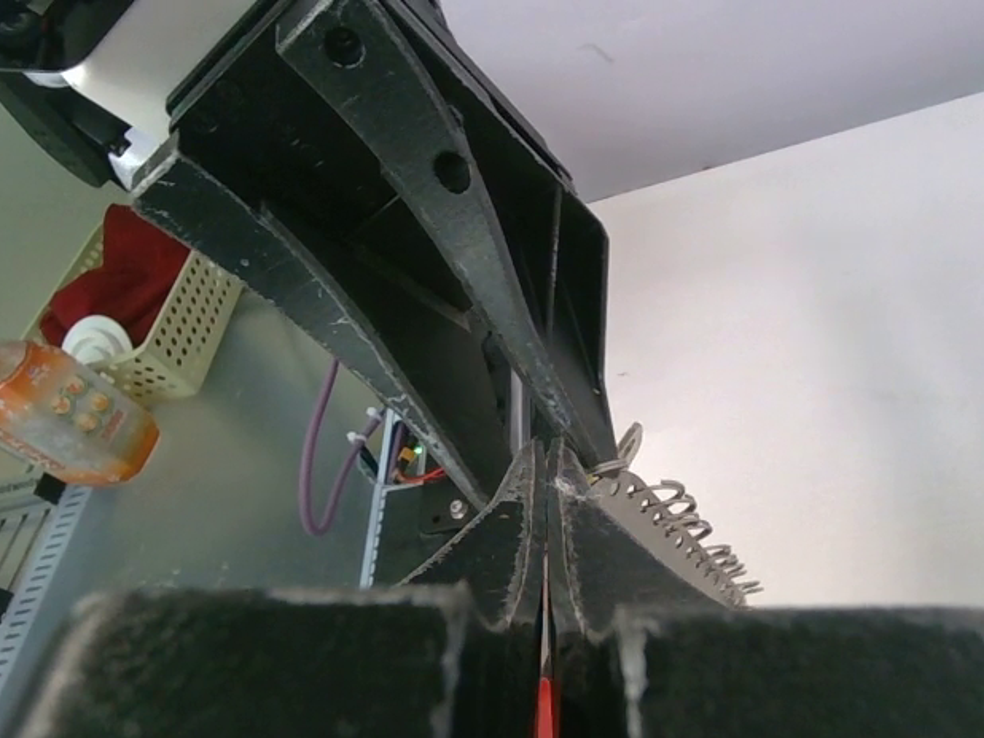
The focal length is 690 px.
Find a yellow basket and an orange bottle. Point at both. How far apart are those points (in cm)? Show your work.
Yellow basket: pixel (161, 369), depth ≈ 67.5 cm
Orange bottle: pixel (34, 398), depth ≈ 57.4 cm
Difference in the image plane ≈ 5.7 cm
Depth difference = 67.5 − 57.4 = 10.1 cm
Straight-line distance = √(difference in the image plane² + depth difference²) = √(5.7² + 10.1²) = 11.6 cm
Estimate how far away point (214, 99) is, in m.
0.148
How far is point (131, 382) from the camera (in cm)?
69.2
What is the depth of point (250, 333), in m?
0.753
